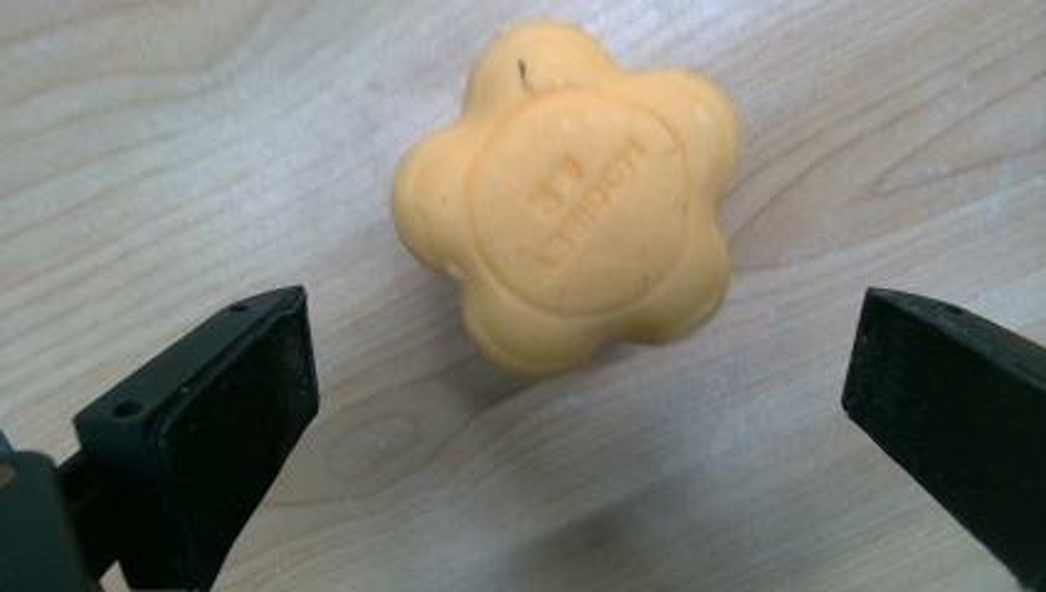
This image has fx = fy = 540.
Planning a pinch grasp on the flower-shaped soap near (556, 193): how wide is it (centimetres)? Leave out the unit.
6.0
